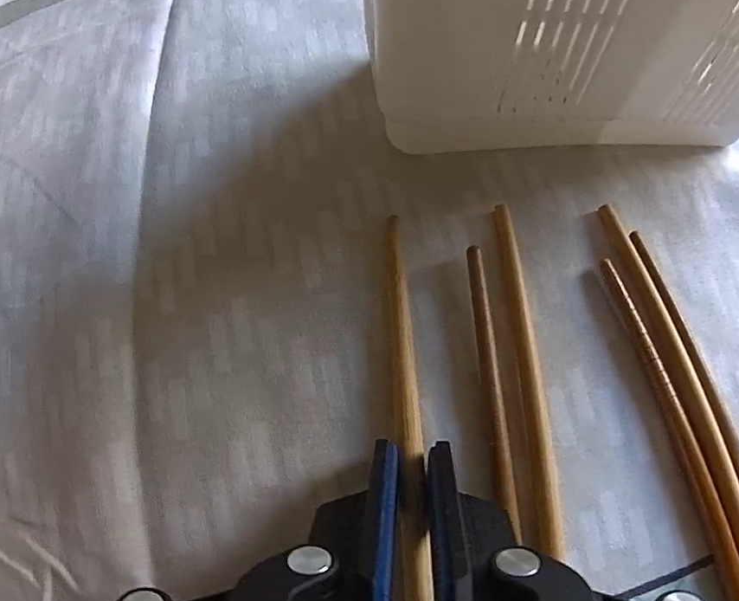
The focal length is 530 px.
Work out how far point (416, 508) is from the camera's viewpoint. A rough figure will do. 0.12 meters
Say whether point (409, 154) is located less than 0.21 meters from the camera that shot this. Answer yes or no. yes
